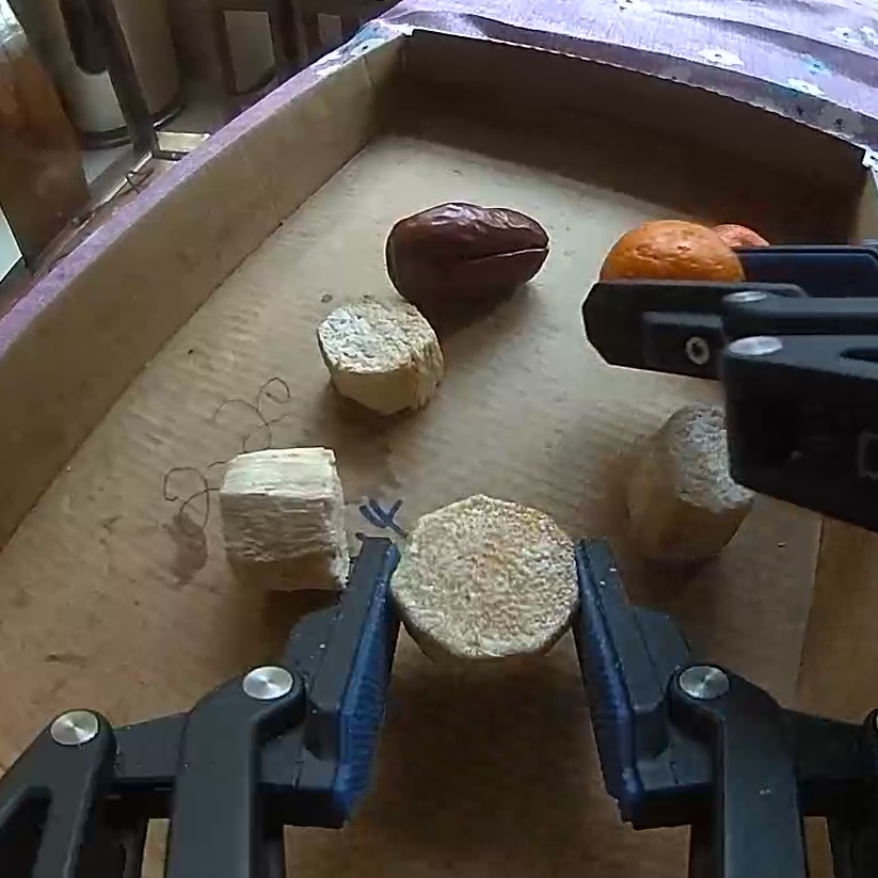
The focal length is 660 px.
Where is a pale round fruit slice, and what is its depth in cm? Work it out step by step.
Pixel: (482, 590)
Opposite edges: (390, 588), (577, 578)
Size in pixels = √((577 - 390)² + (588 - 578)²) = 187 px
Actual size ≈ 3.2 cm
Distance = focal length · actual size / size in pixels = 660 · 3.2 / 187 = 11.3 cm
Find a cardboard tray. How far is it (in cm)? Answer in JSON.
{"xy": [118, 303], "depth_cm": 16.0}
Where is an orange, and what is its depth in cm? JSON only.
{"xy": [667, 251], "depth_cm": 14.6}
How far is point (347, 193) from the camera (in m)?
0.232
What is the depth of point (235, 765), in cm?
6.2
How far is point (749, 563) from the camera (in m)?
0.148
